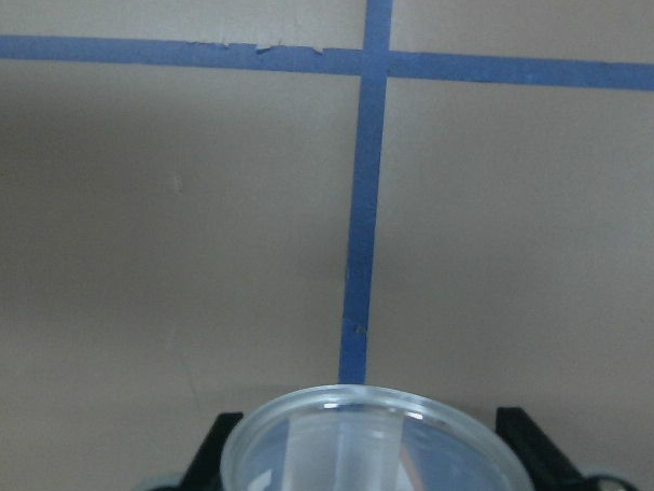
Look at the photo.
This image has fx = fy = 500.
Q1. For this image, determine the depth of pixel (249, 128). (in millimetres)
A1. 194 mm.

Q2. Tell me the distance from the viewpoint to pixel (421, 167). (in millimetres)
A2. 187 mm.

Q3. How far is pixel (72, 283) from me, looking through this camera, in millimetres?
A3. 203 mm.

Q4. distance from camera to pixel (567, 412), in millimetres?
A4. 182 mm.

